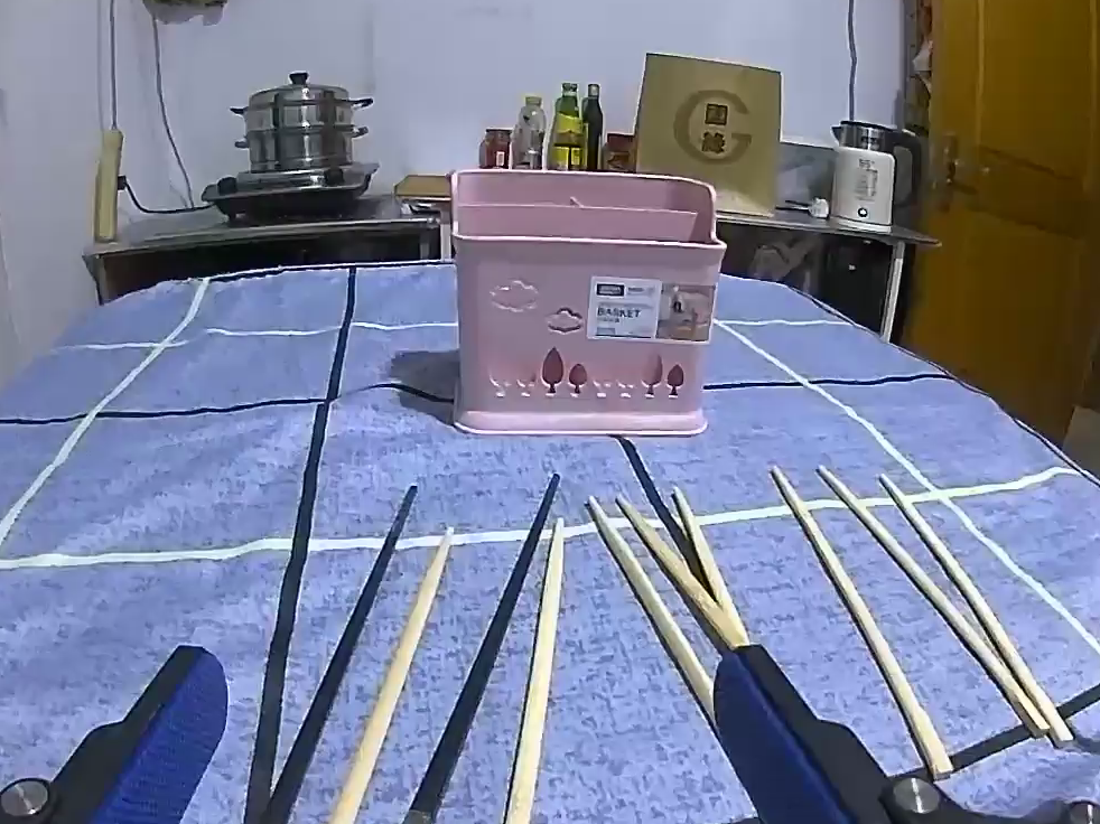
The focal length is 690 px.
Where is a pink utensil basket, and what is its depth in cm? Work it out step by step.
Position in the image: (583, 274)
Opposite edges: (458, 301), (713, 304)
Apparent size = sqrt((713 - 458)^2 + (304 - 301)^2) = 255 px
Physical size: about 13.9 cm
Depth = focal length * physical size / apparent size = 690 * 13.9 / 255 = 37.6 cm
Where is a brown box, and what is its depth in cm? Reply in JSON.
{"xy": [707, 118], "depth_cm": 116.8}
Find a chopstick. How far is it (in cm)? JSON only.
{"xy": [919, 724], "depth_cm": 18.5}
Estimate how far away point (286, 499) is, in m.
0.317
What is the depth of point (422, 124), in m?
1.595
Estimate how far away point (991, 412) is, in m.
0.406
